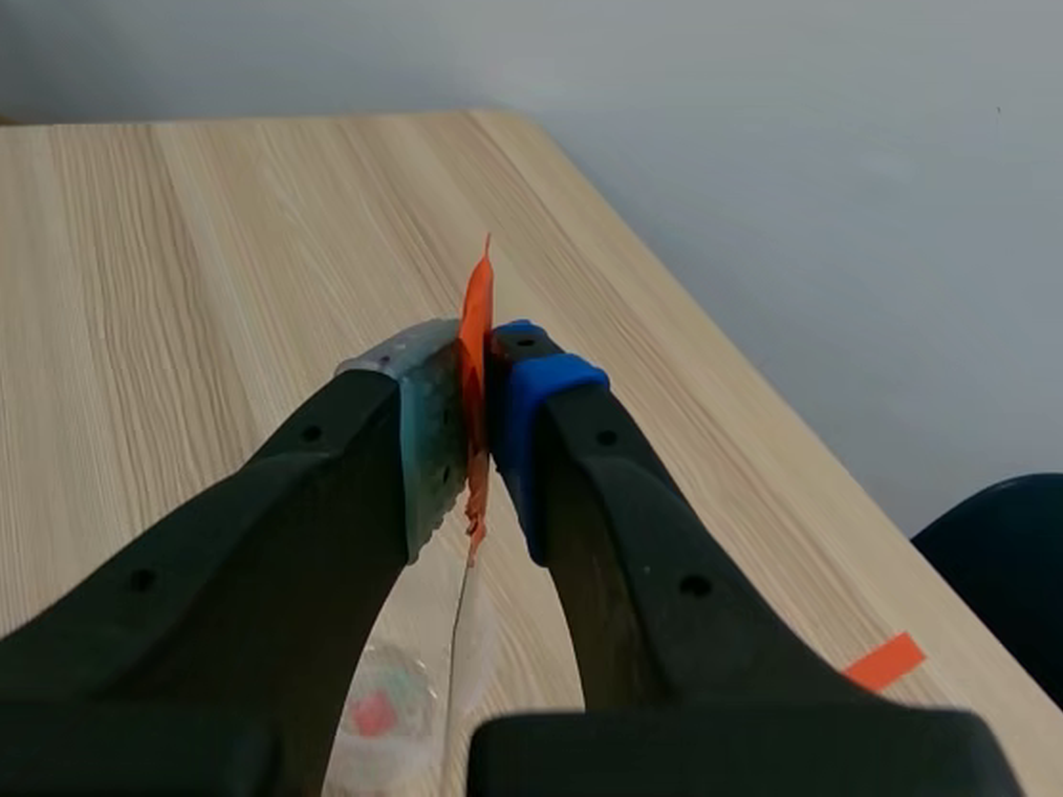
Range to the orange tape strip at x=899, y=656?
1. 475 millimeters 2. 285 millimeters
1. 475 millimeters
